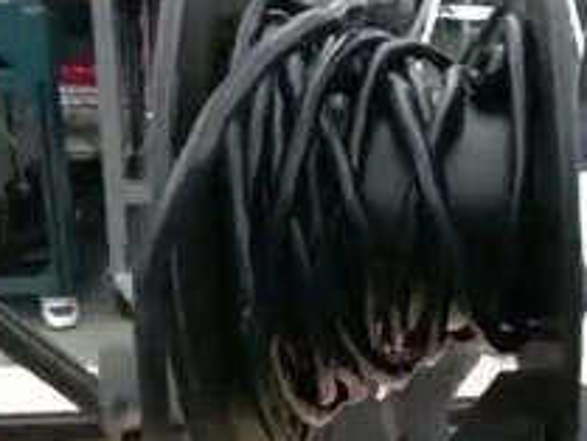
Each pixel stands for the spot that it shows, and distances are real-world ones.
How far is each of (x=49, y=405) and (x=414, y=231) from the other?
2.506ft

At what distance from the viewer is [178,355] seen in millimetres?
106

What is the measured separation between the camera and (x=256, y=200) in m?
0.110

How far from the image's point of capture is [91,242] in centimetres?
287.5

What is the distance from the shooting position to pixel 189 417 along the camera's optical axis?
0.354ft

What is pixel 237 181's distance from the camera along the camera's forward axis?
0.108 m

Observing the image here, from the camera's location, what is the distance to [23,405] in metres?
0.823

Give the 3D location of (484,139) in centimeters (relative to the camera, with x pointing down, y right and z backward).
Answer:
(-1.0, 2.3, -11.0)

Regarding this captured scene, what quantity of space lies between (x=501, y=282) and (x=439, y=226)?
0.41 inches

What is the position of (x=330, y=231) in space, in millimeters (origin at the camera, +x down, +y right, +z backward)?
(1, 5, -110)

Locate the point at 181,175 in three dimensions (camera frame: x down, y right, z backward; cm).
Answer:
(-0.5, -1.2, -10.5)

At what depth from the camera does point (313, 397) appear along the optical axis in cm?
11.4

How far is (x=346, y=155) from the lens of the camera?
110 mm

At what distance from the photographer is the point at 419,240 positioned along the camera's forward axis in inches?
4.22
